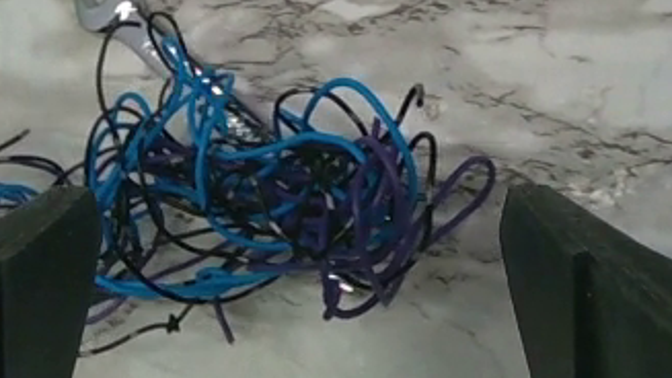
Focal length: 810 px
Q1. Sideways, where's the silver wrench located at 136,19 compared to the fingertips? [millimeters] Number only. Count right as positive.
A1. -57

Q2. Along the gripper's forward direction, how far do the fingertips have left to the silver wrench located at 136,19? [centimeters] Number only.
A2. 11.1

